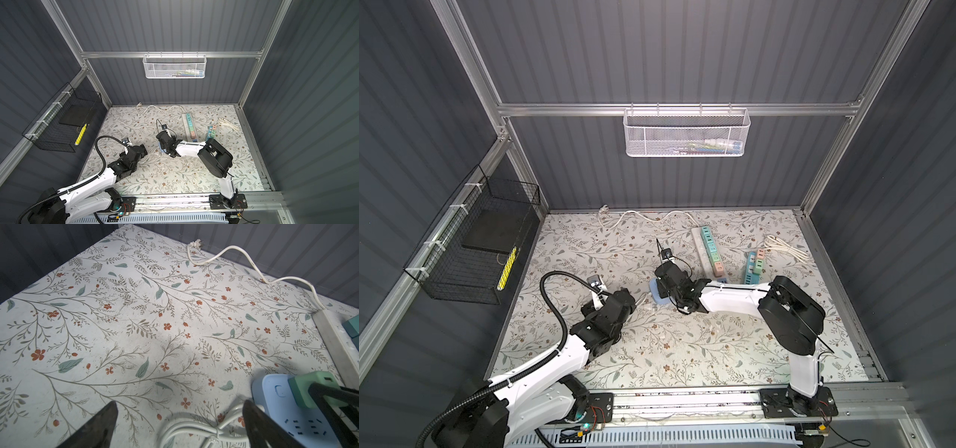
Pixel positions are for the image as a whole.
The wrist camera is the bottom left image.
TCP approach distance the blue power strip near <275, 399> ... 6.7 centimeters
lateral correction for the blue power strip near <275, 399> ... Right
